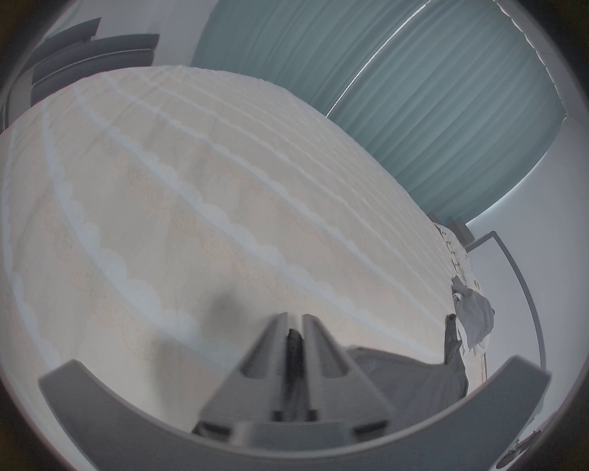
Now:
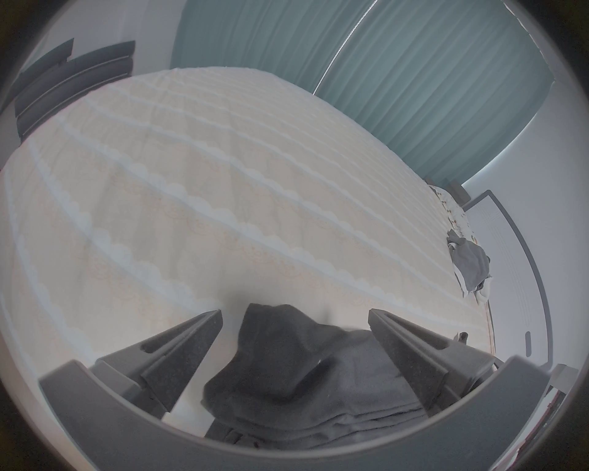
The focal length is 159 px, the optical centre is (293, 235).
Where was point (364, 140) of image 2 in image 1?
[375, 171]
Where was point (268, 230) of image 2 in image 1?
[209, 325]
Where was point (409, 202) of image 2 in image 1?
[419, 248]
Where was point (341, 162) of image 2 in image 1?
[348, 197]
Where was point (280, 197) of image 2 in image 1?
[246, 257]
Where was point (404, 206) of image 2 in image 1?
[414, 254]
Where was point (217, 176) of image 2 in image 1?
[152, 213]
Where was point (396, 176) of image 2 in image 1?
[406, 214]
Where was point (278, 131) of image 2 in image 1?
[273, 149]
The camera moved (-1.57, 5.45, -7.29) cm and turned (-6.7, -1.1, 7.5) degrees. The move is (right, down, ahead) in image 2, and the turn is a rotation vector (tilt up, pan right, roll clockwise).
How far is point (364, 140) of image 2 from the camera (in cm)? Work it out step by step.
Same point in image 1: (375, 171)
Lens distortion: too large to triangulate
Depth by eye ≈ 63.0 cm
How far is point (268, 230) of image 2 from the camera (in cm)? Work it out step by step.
Same point in image 1: (209, 325)
Lens distortion: too large to triangulate
Depth by eye ≈ 16.0 cm
